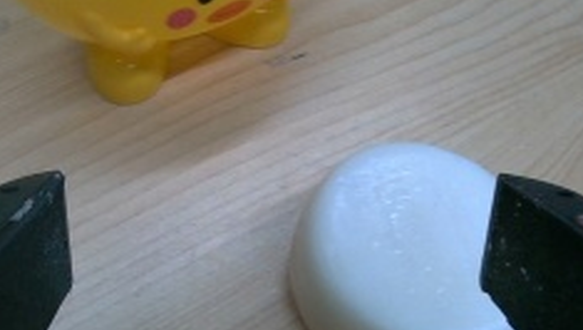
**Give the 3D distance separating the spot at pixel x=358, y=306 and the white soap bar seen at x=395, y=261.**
15 millimetres

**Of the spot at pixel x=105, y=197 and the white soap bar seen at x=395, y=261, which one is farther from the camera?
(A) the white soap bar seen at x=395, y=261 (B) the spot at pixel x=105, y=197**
(B) the spot at pixel x=105, y=197

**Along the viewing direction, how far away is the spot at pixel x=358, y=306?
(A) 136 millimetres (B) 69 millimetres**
(A) 136 millimetres

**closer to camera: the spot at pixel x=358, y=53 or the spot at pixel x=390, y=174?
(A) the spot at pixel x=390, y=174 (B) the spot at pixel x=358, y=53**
(A) the spot at pixel x=390, y=174

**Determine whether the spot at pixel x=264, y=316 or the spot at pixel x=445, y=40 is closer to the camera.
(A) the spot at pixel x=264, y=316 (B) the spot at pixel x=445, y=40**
(A) the spot at pixel x=264, y=316

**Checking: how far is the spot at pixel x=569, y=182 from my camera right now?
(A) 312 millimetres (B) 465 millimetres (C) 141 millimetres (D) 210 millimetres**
(D) 210 millimetres

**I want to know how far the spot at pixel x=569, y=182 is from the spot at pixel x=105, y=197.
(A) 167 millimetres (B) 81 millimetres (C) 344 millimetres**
(A) 167 millimetres

